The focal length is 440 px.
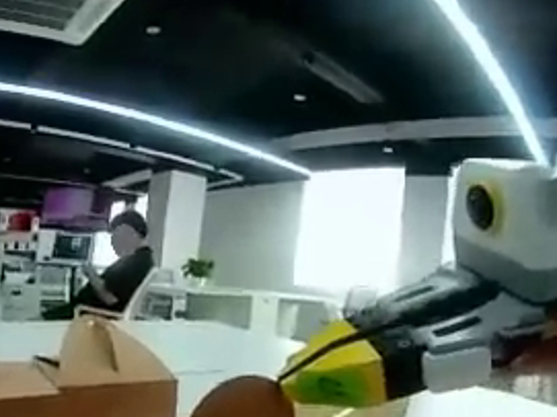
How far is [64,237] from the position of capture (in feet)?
10.745

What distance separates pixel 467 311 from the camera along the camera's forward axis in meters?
0.215

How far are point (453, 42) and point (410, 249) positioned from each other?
2474 millimetres

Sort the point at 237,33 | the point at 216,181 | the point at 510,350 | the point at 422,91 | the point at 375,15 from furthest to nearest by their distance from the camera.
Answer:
the point at 216,181, the point at 422,91, the point at 237,33, the point at 375,15, the point at 510,350

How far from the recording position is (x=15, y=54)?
305.1 centimetres

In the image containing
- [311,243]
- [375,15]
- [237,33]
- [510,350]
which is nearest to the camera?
[510,350]

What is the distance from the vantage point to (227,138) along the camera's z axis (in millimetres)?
5086

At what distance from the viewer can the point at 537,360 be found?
0.665ft

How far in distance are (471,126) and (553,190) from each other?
165.15 inches

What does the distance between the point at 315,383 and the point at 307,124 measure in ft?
15.539

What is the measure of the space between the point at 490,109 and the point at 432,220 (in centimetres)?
145.2

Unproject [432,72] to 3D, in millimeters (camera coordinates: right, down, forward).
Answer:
(1241, -1205, 3356)

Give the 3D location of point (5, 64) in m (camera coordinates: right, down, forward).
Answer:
(-2.301, -1.494, 3.183)

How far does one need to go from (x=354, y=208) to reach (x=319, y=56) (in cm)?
219.7

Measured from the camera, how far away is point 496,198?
19.4 centimetres

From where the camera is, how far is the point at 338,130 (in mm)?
4869

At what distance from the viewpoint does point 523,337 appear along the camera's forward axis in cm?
17.5

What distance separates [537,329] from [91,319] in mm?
322

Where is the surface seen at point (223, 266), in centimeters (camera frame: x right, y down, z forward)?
(-74.7, 77.3, 580.7)

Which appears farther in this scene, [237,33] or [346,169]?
[346,169]

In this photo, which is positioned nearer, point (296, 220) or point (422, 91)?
point (422, 91)

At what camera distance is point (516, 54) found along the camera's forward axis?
2.642 m

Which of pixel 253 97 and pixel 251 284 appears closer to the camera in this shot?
pixel 253 97
